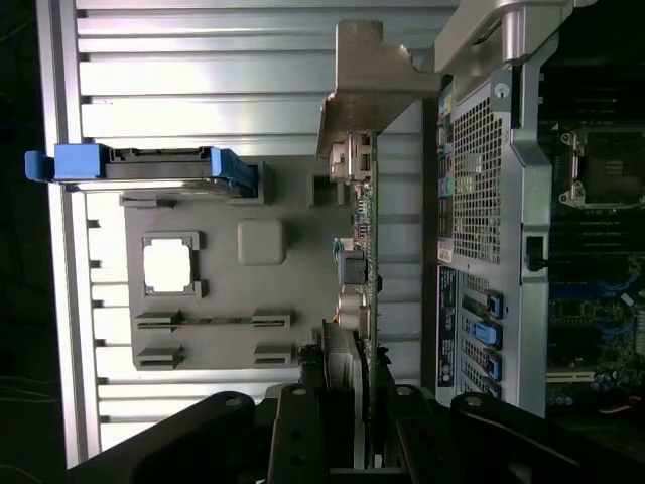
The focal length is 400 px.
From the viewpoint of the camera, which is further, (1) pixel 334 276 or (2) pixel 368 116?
(1) pixel 334 276

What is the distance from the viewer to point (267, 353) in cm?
37.2

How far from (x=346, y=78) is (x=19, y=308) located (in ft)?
5.122

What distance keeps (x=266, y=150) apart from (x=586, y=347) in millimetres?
366

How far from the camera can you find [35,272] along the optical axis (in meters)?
1.264

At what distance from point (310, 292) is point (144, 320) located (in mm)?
157

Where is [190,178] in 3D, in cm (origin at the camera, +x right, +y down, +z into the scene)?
(-7.7, -4.0, 23.4)

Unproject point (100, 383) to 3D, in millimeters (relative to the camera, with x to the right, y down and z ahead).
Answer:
(-228, 141, 406)

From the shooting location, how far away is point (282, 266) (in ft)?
1.275

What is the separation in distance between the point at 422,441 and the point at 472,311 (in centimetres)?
28.5

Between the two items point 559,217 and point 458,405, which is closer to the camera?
point 458,405

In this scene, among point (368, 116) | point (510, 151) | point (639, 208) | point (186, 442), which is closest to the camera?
point (186, 442)

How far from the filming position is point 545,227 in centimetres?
22.4

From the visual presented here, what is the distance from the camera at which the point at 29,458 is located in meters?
1.327

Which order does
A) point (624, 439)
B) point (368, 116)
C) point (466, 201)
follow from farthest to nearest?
point (624, 439), point (466, 201), point (368, 116)

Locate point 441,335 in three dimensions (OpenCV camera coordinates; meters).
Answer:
(0.117, 0.086, 0.384)

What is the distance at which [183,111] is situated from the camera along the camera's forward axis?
38.4cm

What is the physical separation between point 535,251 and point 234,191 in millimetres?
207

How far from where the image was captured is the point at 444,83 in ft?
1.110

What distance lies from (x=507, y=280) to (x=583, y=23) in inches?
7.85

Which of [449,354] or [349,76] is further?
[449,354]

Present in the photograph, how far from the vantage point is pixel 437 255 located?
1.240 ft

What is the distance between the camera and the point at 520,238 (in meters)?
0.226
